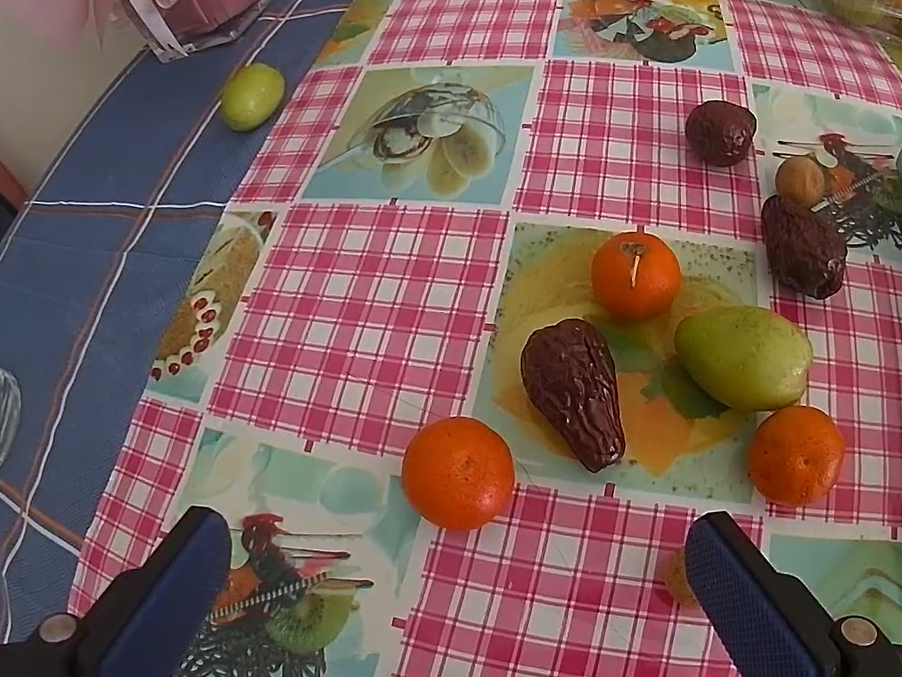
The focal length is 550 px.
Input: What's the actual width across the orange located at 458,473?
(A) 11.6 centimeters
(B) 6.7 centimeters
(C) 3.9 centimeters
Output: (C) 3.9 centimeters
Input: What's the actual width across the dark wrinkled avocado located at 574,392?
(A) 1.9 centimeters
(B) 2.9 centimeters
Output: (B) 2.9 centimeters
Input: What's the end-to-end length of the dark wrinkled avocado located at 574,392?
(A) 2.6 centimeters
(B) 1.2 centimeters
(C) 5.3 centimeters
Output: (C) 5.3 centimeters
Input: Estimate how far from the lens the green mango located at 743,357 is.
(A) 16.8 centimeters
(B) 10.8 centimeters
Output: (A) 16.8 centimeters
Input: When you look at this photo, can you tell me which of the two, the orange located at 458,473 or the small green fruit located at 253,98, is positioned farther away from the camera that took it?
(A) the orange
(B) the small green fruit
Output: (B) the small green fruit
